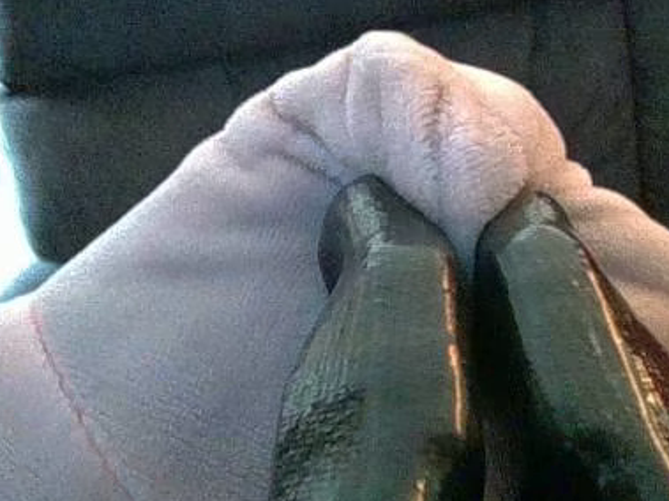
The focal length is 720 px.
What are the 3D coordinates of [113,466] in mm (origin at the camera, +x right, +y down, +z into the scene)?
(-29, 28, 97)

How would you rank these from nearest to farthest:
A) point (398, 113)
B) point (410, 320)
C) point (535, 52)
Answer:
point (410, 320) < point (398, 113) < point (535, 52)

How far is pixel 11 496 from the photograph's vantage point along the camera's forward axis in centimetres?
9.9

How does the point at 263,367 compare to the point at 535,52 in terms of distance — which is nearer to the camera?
the point at 263,367

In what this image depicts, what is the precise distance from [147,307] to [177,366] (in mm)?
11

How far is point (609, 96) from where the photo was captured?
693 millimetres

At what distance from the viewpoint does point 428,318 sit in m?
0.064

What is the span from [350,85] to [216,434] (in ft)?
0.162

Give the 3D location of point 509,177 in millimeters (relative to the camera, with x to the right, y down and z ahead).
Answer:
(21, -9, 84)

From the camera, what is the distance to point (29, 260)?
76.6cm

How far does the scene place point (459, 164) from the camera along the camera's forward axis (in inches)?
3.24

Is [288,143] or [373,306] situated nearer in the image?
[373,306]

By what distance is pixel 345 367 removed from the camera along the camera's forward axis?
61 mm

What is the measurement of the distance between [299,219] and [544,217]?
3.9 cm

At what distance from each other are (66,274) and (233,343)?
0.030 meters

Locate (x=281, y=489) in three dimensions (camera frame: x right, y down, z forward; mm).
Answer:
(-4, 19, 58)

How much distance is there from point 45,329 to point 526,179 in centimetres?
7.4

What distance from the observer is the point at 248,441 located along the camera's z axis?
9.4 cm

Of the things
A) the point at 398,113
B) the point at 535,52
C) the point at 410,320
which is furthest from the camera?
the point at 535,52

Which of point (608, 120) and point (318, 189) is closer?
point (318, 189)

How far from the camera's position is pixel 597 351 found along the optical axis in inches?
2.40

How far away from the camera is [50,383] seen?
0.106m

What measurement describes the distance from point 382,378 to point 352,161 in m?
0.044
